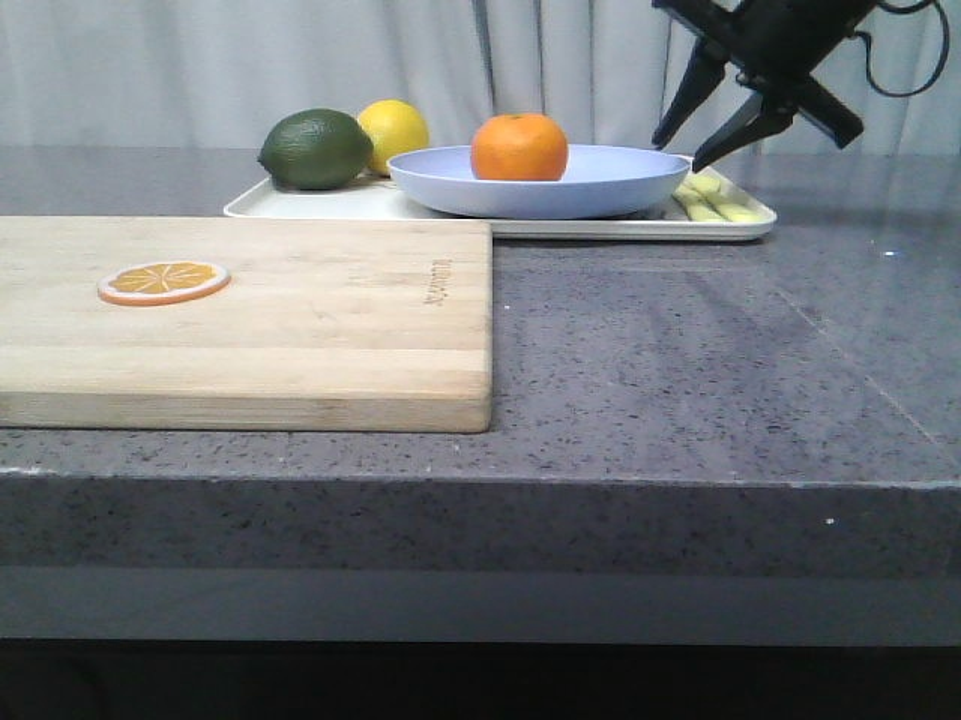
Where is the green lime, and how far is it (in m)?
(319, 149), 0.585 m
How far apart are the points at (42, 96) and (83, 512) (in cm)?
74.9
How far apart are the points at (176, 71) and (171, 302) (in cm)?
59.2
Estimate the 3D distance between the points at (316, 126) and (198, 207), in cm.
34.4
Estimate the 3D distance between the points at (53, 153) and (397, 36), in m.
0.412
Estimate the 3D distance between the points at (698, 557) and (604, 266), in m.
0.266
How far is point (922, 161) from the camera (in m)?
0.822
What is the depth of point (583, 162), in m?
0.645
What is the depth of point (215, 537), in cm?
25.3
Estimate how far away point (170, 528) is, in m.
0.252
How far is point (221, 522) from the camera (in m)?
0.250
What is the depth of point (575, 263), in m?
0.486
